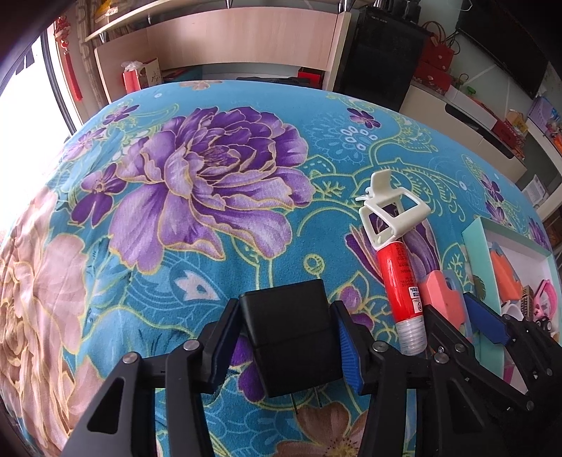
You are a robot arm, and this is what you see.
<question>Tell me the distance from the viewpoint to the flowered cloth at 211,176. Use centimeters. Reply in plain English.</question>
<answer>The flowered cloth at 211,176 lies at roughly 16.4 cm from the camera.</answer>
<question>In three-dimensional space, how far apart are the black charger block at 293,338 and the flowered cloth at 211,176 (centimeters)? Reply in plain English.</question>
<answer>The flowered cloth at 211,176 lies at a distance from the black charger block at 293,338 of about 13.9 cm.</answer>
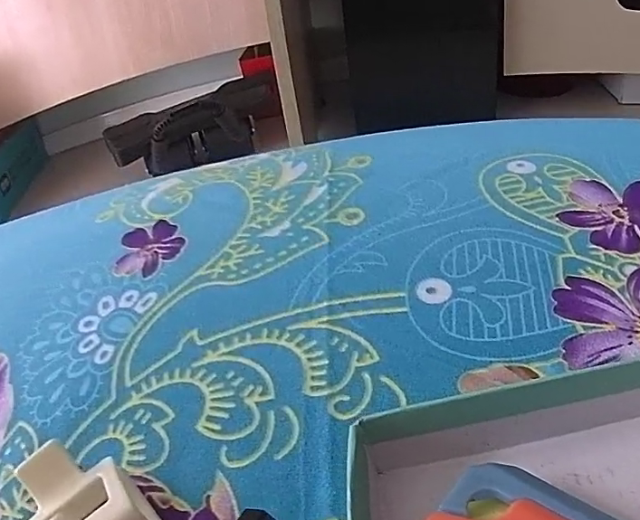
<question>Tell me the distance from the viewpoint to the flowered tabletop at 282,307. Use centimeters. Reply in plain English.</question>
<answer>The flowered tabletop at 282,307 lies at roughly 24.3 cm from the camera.</answer>
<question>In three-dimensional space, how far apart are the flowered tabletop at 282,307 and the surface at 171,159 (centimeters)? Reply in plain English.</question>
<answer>The surface at 171,159 lies at a distance from the flowered tabletop at 282,307 of about 92.9 cm.</answer>
